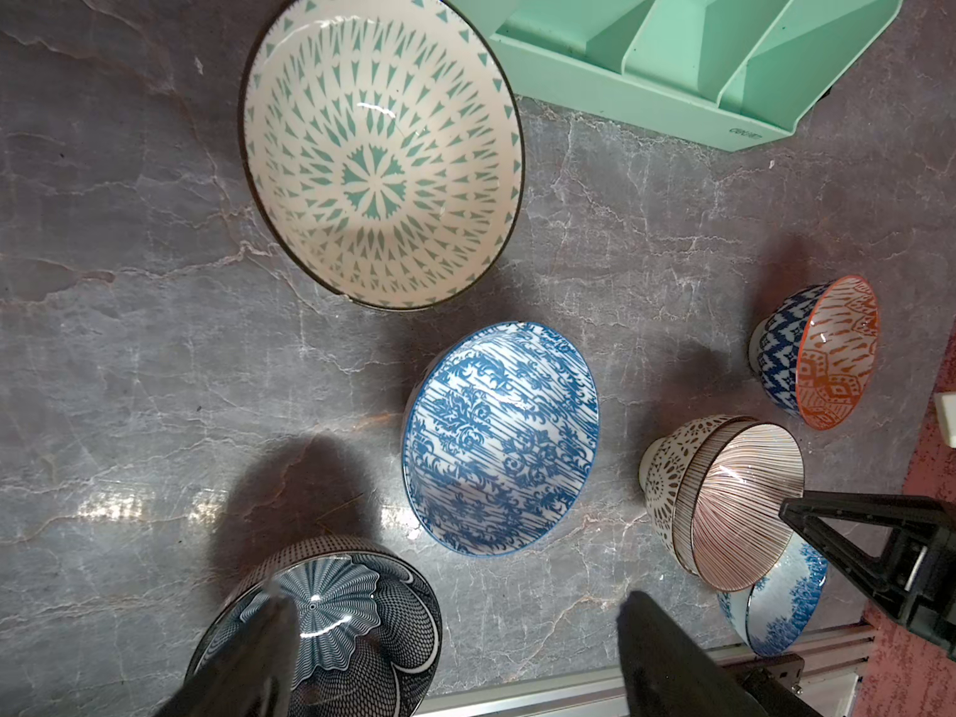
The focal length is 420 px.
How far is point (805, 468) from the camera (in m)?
0.460
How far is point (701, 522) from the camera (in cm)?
32.3
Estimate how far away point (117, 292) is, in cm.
18.6
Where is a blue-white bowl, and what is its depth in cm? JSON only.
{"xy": [500, 428], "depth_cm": 26.9}
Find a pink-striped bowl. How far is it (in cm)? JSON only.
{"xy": [739, 491], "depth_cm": 32.8}
